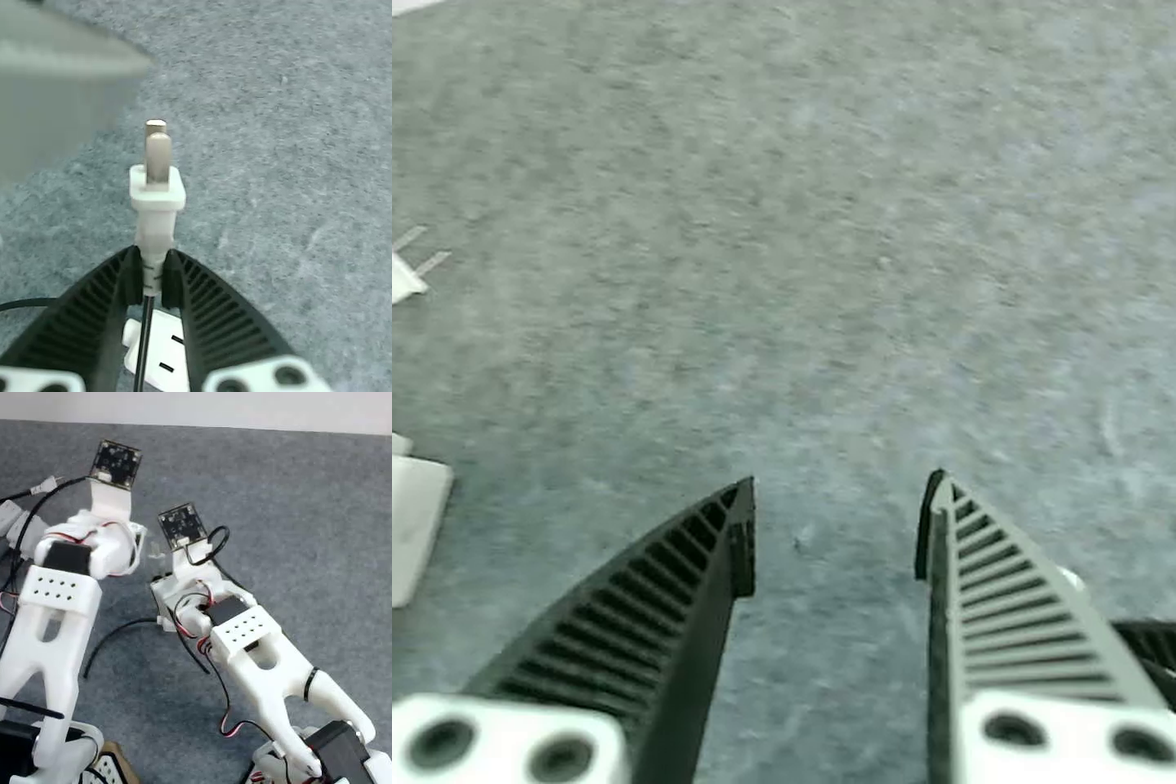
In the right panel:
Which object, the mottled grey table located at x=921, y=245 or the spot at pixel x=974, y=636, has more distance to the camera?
mottled grey table located at x=921, y=245
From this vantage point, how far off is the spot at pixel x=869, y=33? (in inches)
11.4
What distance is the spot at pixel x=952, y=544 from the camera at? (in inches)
4.4
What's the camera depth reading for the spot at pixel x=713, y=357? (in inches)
10.3
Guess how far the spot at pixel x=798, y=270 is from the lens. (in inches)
10.5
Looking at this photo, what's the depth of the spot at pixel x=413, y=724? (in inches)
2.8
